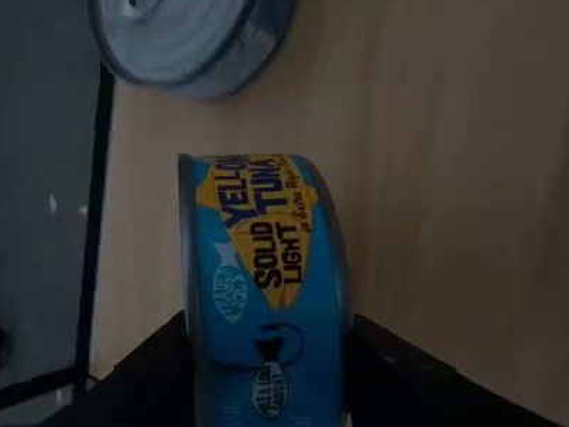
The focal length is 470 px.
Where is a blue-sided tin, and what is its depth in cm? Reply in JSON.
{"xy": [264, 252], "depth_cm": 8.9}
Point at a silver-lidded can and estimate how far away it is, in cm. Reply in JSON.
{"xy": [188, 43], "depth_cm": 16.9}
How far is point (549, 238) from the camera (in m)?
0.139
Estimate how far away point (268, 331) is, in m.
0.086
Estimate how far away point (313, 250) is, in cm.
9.1
